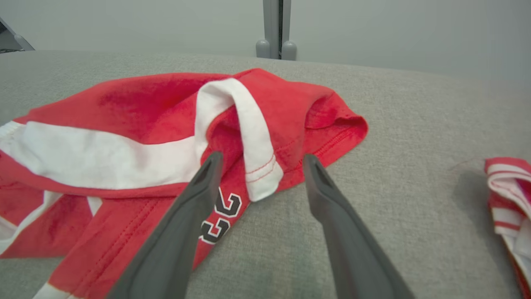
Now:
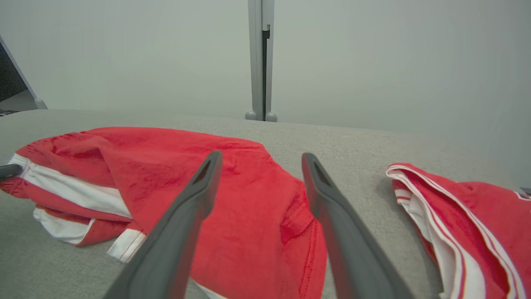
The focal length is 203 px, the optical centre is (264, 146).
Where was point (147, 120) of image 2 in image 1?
[119, 64]
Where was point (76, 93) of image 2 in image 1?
[54, 25]
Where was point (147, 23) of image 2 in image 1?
out of view
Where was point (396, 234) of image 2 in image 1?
[483, 282]
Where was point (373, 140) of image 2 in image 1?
[446, 98]
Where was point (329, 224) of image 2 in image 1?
on the gripper
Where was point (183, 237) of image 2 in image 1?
on the gripper
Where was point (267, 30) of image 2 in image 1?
out of view
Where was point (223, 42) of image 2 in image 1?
out of view
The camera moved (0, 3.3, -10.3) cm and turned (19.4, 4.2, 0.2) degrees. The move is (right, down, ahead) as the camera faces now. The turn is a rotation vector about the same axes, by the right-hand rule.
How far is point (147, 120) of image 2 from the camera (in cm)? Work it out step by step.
Match in image 1: (119, 64)
Lens distortion: small
Corrected for the turn = (119, 64) rotated by (-19.4, -4.2, -0.2) degrees = (107, 135)
Shift in x = 107 - 147 = -40 px
Pixels from centre = 107 - 264 = -157 px
Depth = (focal length · move right - pixels from centre · move ahead) / shift = (203 · 0 - (-157) · (-10.3)) / (-40) = (0 - 1617.1) / (-40) = -1617.1 / (-40) = 40.4 cm
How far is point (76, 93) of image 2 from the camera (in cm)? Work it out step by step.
Match in image 1: (54, 25)
Lens distortion: too large to triangulate
Estimated depth ≈ 77.8 cm
